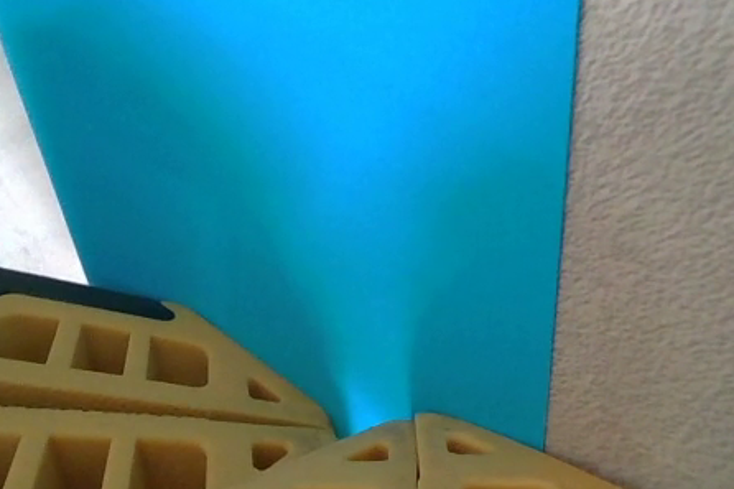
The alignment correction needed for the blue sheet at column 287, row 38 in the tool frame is 0.6 inches to the left and 2.2 inches up.
